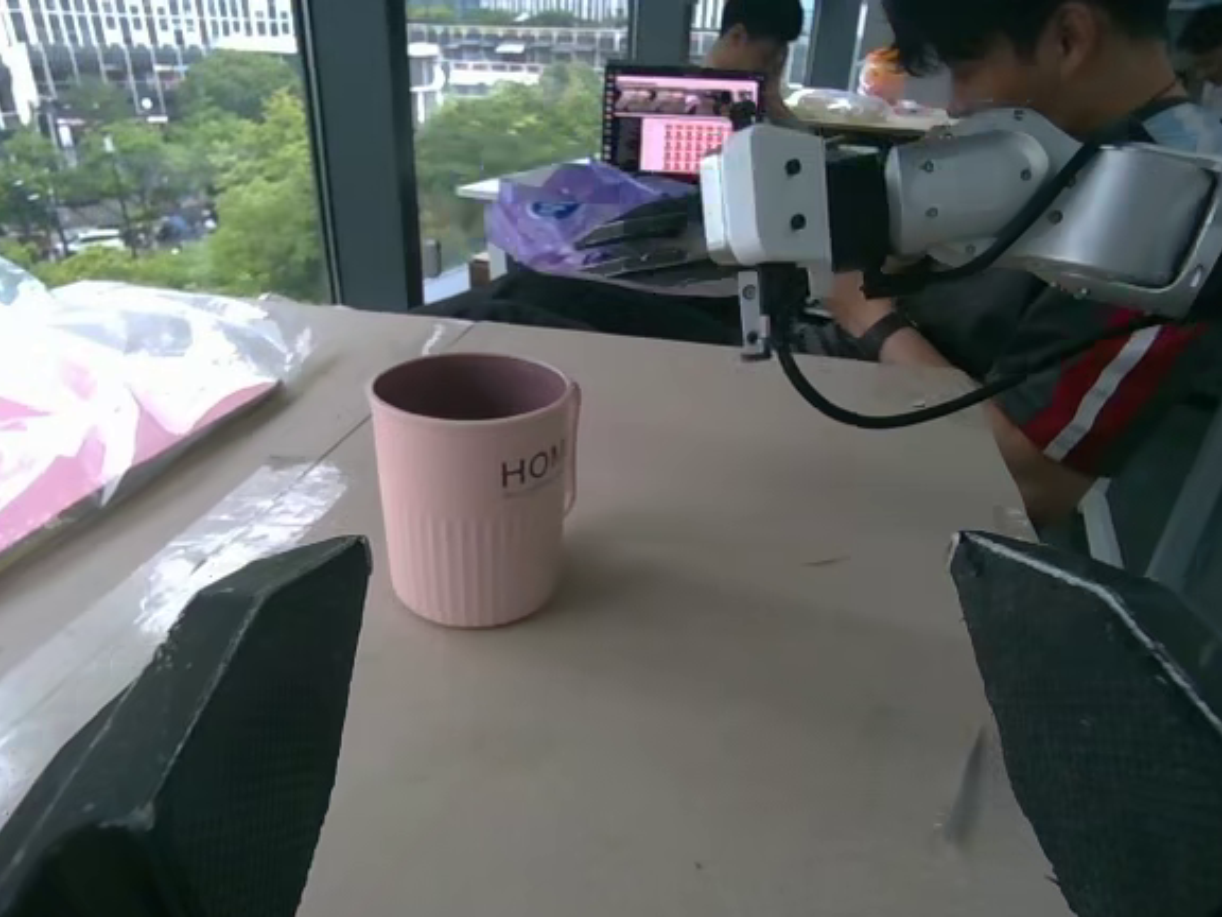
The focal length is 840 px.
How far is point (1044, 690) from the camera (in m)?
0.082
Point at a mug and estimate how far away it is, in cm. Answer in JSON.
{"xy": [474, 429], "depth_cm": 31.4}
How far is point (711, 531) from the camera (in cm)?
43.5
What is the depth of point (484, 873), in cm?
25.7
